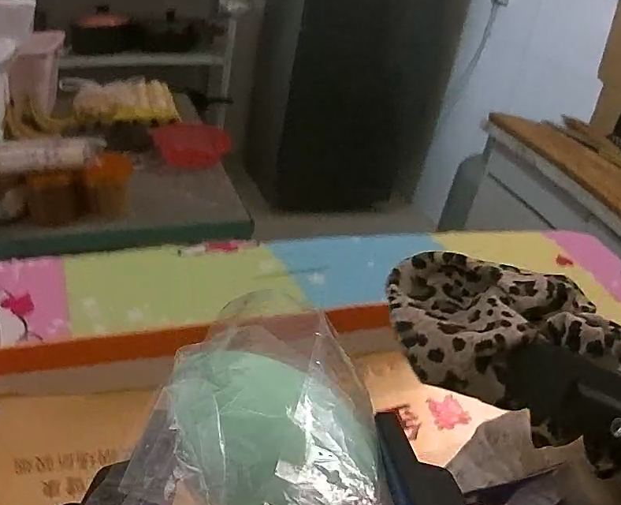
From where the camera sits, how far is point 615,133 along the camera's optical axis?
118.2 centimetres

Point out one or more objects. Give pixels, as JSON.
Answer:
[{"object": "clear plastic bag", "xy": [280, 469]}]

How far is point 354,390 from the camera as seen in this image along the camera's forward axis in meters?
0.113

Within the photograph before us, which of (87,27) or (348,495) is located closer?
(348,495)

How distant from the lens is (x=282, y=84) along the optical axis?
175.2cm

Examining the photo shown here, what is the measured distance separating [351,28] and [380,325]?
1.660 meters

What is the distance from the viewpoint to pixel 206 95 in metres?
1.833

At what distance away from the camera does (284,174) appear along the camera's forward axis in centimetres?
189.5

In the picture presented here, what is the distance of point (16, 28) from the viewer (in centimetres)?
90.0

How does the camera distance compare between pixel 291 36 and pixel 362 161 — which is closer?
pixel 291 36

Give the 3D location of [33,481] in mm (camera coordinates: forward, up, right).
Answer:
(145, -83, -103)

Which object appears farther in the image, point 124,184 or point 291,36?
point 291,36

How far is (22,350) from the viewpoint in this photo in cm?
16.0

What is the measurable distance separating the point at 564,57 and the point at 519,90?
0.795ft

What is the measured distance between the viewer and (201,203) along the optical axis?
0.910 m

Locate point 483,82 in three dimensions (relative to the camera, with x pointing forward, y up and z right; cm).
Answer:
(178.6, 68.8, 69.5)

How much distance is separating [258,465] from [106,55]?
1.818 metres

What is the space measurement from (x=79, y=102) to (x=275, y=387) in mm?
1238
